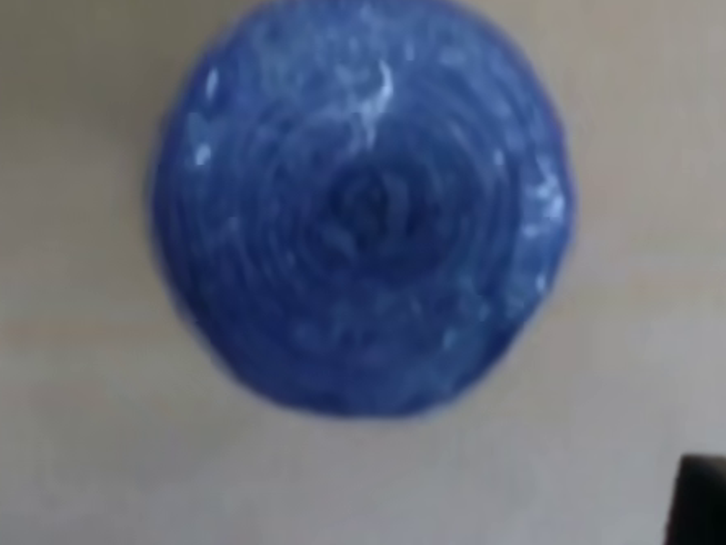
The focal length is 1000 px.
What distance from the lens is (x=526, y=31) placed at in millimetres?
251

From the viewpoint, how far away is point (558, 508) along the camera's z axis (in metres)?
0.276

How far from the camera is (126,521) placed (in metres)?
0.262

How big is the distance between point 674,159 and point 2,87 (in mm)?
167

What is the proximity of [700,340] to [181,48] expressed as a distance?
0.154 meters

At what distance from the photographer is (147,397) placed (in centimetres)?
25.6

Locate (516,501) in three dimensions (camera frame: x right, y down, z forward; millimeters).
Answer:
(42, 63, 274)

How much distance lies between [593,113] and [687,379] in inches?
3.01

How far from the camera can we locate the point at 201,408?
0.258 m

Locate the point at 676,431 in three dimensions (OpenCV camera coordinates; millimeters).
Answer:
(85, 43, 275)

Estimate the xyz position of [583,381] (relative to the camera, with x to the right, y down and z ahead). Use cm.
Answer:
(5.9, 2.9, 26.9)

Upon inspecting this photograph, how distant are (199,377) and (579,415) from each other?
0.335 feet

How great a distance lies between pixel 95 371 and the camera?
25.3cm

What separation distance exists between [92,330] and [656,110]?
0.153 m

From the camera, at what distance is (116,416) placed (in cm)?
25.6

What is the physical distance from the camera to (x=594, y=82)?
0.836 ft

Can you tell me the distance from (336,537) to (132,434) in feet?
0.203

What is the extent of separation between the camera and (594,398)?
0.888 feet
